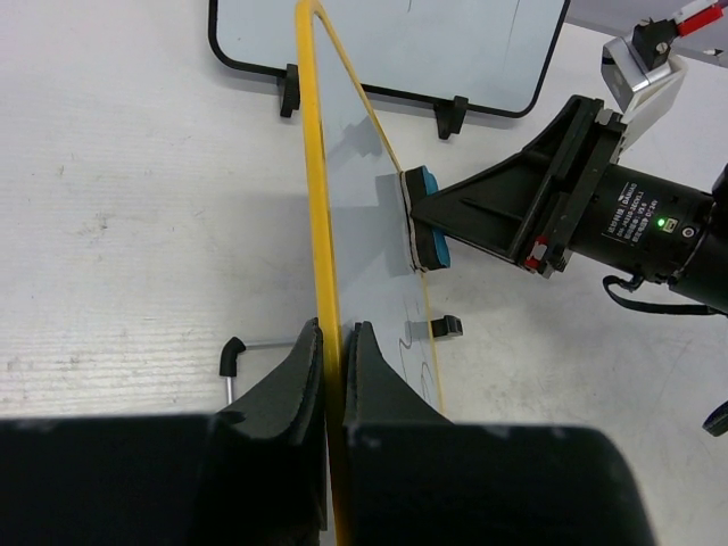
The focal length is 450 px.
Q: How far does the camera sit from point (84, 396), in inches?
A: Roughly 10.1 in.
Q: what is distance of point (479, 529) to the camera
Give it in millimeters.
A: The depth is 28 mm.
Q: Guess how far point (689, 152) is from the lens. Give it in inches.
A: 22.0 in from the camera.
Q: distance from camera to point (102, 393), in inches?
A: It's 10.3 in away.
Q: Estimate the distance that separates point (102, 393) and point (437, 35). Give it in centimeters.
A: That's roughly 35.4 cm.
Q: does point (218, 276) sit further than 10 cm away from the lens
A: yes
